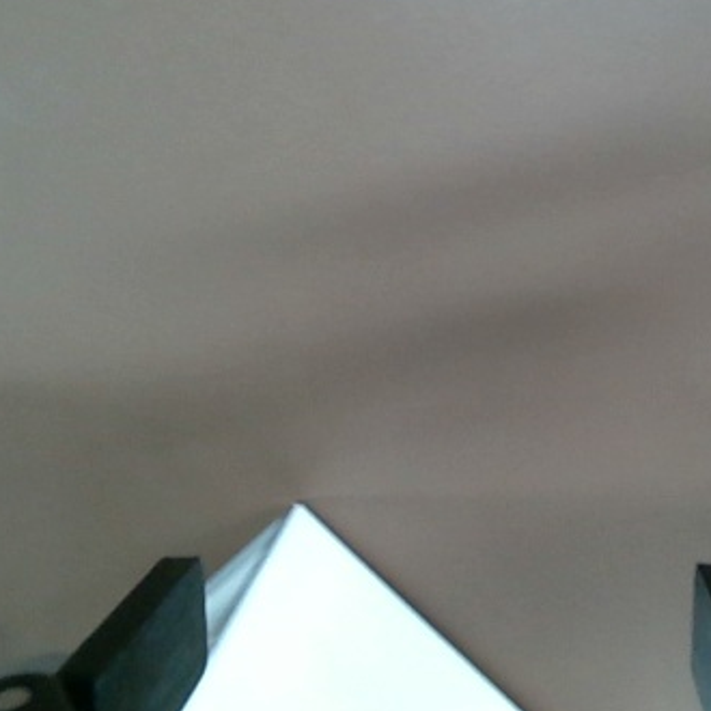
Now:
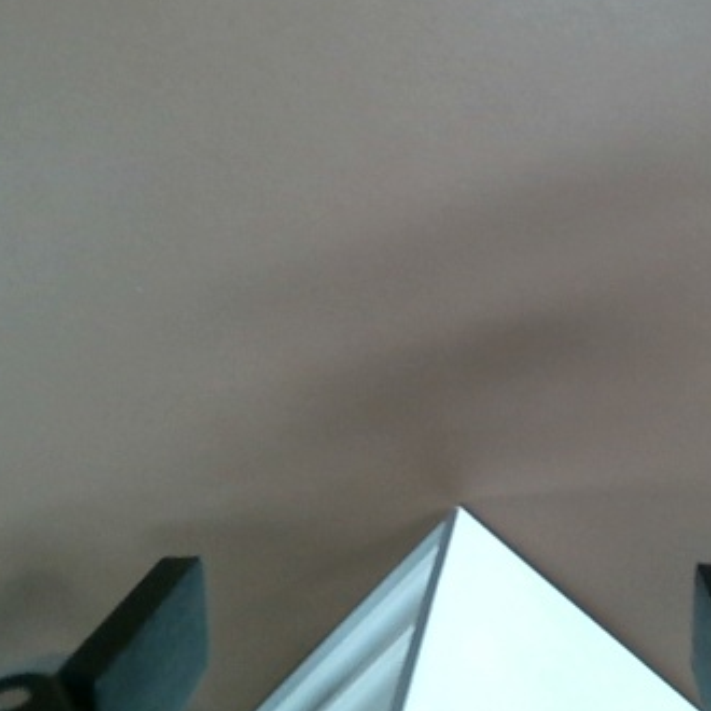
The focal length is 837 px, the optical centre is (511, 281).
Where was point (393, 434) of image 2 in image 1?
[238, 428]
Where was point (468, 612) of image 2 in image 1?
[283, 617]
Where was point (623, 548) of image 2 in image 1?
[463, 556]
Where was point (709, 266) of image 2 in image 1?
[559, 286]
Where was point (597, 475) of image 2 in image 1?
[440, 483]
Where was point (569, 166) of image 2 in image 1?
[424, 177]
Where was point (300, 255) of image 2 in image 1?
[149, 243]
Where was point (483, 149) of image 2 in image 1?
[338, 152]
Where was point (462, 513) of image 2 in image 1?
[299, 511]
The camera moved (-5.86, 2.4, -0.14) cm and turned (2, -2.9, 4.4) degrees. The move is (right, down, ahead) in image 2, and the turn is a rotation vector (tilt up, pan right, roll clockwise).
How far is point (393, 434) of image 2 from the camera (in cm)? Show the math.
Match in image 1: (238, 428)
Lens distortion: small
Corrected for the turn = (238, 428) rotated by (-2, 2.9, -4.4) degrees = (295, 475)
Disparity in x = 295 - 393 = -98 px
Pixels from centre = 295 - 511 = -216 px
Depth = (focal length * move right - pixels from centre * move ahead) / disparity = (837 * (-5.86) - (-216) * (-0.14)) / (-98) = (-4904.82 - 30.24) / (-98) = -4935.06 / (-98) = 50.4 cm
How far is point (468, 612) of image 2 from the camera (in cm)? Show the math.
Match in image 1: (283, 617)
Lens distortion: small
Corrected for the turn = (283, 617) rotated by (-2, 2.9, -4.4) degrees = (352, 662)
Disparity in x = 352 - 468 = -116 px
Pixels from centre = 352 - 511 = -159 px
Depth = (focal length * move right - pixels from centre * move ahead) / disparity = (837 * (-5.86) - (-159) * (-0.14)) / (-116) = (-4904.82 - 22.26) / (-116) = -4927.08 / (-116) = 42.5 cm
